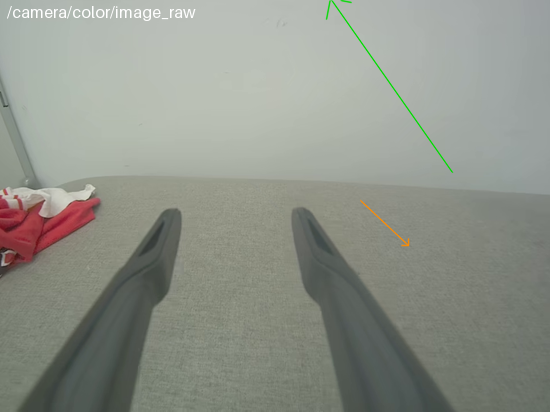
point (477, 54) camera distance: 58.7 centimetres
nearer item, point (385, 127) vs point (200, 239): point (200, 239)
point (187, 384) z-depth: 19.5 centimetres
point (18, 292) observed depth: 24.4 centimetres
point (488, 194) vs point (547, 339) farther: point (488, 194)
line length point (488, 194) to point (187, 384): 54.6 centimetres
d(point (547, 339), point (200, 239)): 33.7 centimetres
